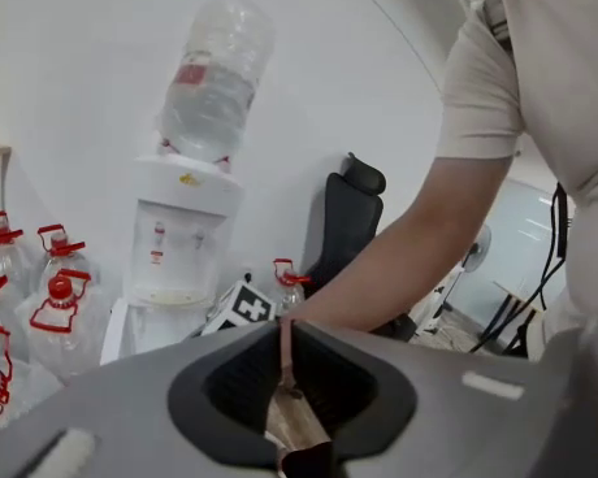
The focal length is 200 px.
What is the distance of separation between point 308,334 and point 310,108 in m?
0.988

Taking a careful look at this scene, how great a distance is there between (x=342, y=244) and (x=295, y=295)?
1.262 feet

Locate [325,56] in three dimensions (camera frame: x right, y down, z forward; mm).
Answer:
(149, -903, 755)

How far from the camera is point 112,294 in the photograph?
2.009ft

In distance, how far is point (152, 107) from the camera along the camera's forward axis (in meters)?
0.490

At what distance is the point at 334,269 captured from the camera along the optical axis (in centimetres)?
104.2

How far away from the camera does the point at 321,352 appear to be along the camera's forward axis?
0.083 meters

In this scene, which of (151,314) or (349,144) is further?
(349,144)

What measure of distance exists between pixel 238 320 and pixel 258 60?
0.690 metres

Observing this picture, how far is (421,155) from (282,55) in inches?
50.64

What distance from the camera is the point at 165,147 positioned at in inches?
17.76

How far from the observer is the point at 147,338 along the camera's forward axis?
531 millimetres

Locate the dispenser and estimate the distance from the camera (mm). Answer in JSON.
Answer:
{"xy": [181, 242], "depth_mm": 488}

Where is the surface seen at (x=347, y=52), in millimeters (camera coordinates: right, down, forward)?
(283, -998, 799)

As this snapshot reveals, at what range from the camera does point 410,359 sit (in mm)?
62

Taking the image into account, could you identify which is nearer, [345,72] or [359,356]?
[359,356]

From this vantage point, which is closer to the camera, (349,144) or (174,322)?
(174,322)

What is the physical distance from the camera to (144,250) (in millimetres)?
441
